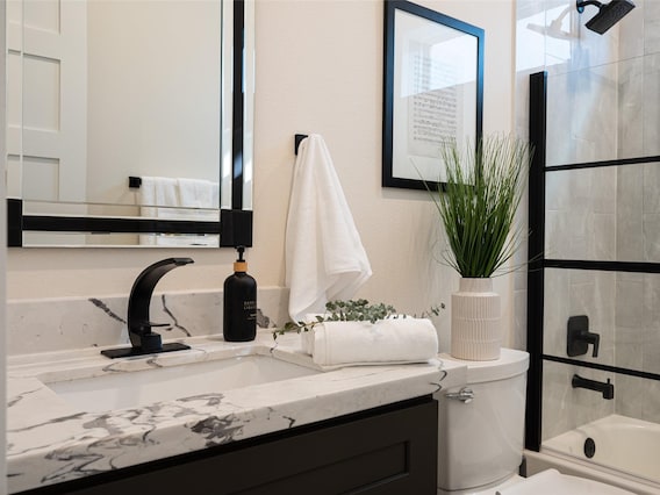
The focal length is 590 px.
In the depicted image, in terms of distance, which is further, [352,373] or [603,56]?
[603,56]

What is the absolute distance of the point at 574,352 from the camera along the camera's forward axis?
1972mm

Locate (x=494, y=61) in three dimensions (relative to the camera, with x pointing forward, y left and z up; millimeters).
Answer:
(2021, -563, 638)

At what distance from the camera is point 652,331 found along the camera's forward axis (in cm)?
185

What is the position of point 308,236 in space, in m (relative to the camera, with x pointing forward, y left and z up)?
(1.44, 0.05, 0.03)

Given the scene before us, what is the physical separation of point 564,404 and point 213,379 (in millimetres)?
1327

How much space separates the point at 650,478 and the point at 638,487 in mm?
45

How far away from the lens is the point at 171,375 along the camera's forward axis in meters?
1.14

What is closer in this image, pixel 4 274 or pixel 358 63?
pixel 4 274

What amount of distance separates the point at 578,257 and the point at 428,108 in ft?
2.31

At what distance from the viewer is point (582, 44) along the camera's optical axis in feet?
7.45

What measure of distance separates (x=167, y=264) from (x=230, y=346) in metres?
0.22

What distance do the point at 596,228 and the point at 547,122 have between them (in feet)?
1.34

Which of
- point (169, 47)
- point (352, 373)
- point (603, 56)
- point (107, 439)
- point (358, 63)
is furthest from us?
point (603, 56)

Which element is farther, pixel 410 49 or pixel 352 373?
pixel 410 49

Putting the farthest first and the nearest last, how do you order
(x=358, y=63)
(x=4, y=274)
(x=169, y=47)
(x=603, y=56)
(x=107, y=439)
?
1. (x=603, y=56)
2. (x=358, y=63)
3. (x=169, y=47)
4. (x=107, y=439)
5. (x=4, y=274)

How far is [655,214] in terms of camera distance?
179 centimetres

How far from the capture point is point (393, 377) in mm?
1036

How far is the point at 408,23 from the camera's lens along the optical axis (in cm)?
175

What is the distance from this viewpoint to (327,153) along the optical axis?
1.49 m

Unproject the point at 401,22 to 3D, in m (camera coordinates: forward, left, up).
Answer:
(1.73, -0.21, 0.66)

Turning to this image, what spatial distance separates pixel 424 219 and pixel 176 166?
82 centimetres

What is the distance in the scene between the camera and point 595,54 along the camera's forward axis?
234 centimetres
